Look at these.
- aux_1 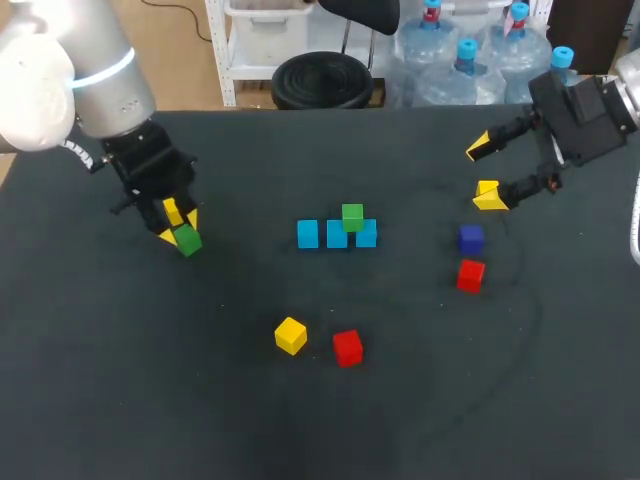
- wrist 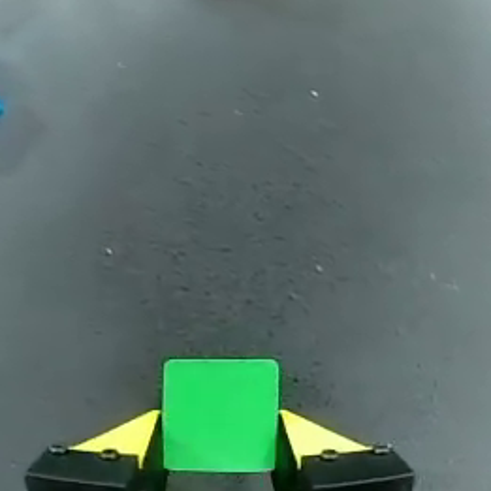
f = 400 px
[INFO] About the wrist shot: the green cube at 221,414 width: 1in
